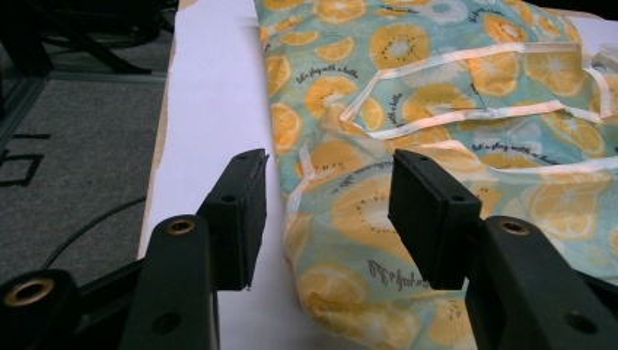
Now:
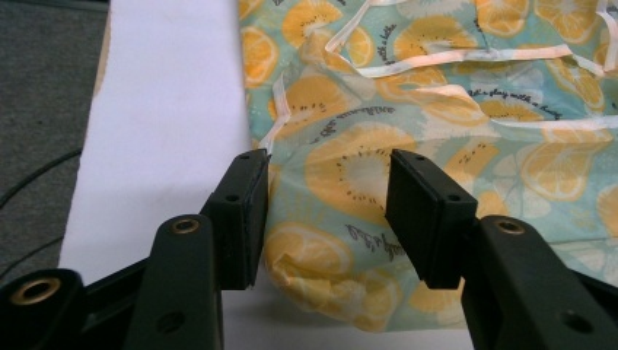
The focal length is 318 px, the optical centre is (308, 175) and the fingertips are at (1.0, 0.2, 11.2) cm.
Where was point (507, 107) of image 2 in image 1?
[509, 159]
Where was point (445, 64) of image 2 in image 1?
[448, 124]
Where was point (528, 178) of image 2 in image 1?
[538, 220]
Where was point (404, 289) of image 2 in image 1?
[422, 322]
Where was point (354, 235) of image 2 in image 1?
[373, 271]
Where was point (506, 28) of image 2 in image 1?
[501, 89]
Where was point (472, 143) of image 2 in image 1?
[474, 187]
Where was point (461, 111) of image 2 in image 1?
[460, 161]
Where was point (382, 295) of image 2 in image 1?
[402, 326]
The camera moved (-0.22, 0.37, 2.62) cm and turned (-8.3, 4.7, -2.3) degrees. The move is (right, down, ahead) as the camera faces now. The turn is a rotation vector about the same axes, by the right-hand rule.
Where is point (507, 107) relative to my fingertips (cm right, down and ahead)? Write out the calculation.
Same point in image 1: (509, 159)
Lens distortion: small
With the camera's turn undone = (509, 159) rotated by (8.3, -4.7, 2.3) degrees = (478, 121)
Parallax in x = 478 − 507 = -29 px
Pixels from centre = 478 − 308 = 170 px
Depth = (focal length × move right − pixels from centre × move ahead) / parallax = (318 × (-0.22) − 170 × 2.62) / (-29) = (-69.96 − 445.4) / (-29) = -515.36 / (-29) = 17.8 cm
Right of the camera ≈ 11.3 cm
Down from the camera ≈ -3.8 cm
Offset = (right, down, depth) − fingertips = (11.3, -3.8, 17.8) − (1.0, 0.2, 11.2) = (10.3, -4.0, 6.6) cm
Between the fingers? no
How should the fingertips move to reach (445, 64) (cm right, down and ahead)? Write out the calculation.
Same point in image 1: (448, 124)
Lens distortion: small
With the camera's turn undone = (448, 124) rotated by (8.3, -4.7, 2.3) degrees = (425, 83)
Parallax in x = 425 − 445 = -20 px
Pixels from centre = 425 − 308 = 117 px
Depth = (focal length × move right − pixels from centre × move ahead) / parallax = (318 × (-0.22) − 117 × 2.62) / (-20) = (-69.96 − 306.54) / (-20) = -376.5 / (-20) = 18.8 cm
Right of the camera = (x − centre x) × depth / focal length = (445 − 308) × 18.8 / 318 = 8.1 cm
Down from the camera = (y − centre y) × depth / focal length = (64 − 175) × 18.8 / 318 = -6.6 cm
Offset = (right, down, depth) − fingertips = (8.1, -6.6, 18.8) − (1.0, 0.2, 11.2) = (7.1, -6.8, 7.6) cm
Between the fingers? no
